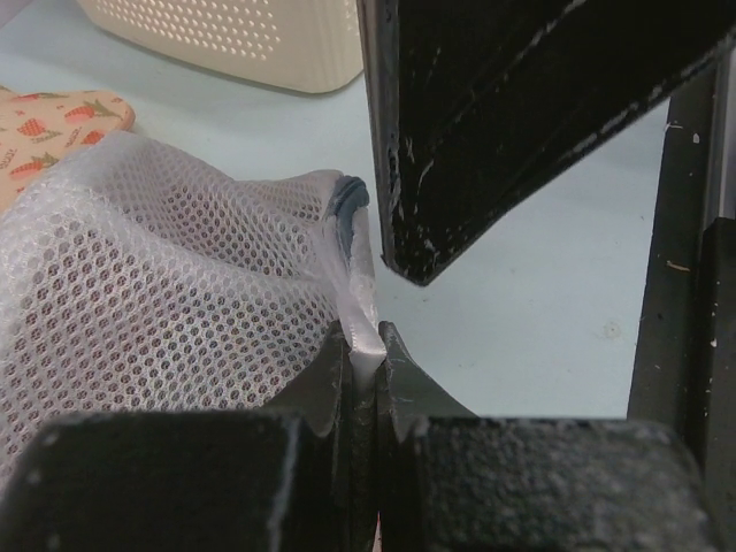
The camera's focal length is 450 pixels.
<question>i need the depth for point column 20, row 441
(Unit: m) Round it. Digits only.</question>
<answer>0.12</answer>
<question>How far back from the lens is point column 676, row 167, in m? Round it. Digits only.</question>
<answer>0.35</answer>
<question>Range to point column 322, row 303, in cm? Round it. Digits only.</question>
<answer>15</answer>
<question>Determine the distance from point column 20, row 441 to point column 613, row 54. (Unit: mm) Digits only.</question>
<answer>163</answer>
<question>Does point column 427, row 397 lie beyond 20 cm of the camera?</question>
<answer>No.</answer>
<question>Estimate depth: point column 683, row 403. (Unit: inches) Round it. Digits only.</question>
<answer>10</answer>
